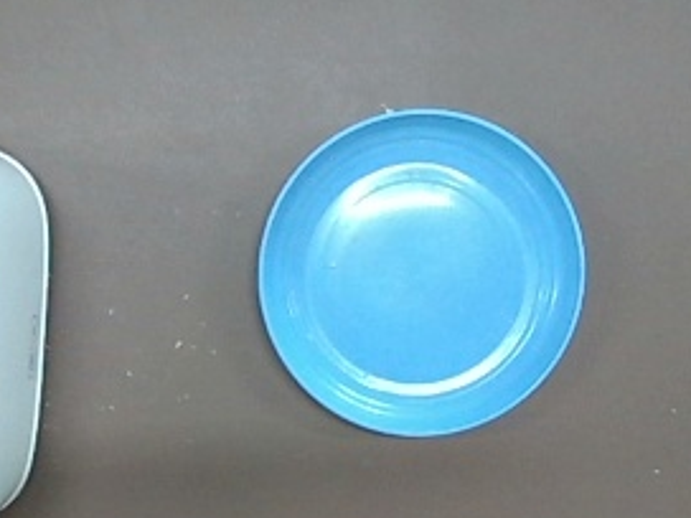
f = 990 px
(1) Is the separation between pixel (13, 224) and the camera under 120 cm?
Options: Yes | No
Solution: Yes
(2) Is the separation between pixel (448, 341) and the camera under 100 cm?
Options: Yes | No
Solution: Yes
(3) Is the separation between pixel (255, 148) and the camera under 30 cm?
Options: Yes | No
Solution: No
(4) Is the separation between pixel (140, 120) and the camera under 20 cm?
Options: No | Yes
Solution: No
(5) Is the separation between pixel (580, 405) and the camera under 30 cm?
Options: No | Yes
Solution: No
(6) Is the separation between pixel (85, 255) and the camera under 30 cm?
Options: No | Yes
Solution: No
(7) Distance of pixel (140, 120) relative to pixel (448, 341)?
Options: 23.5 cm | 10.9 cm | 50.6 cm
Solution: 23.5 cm
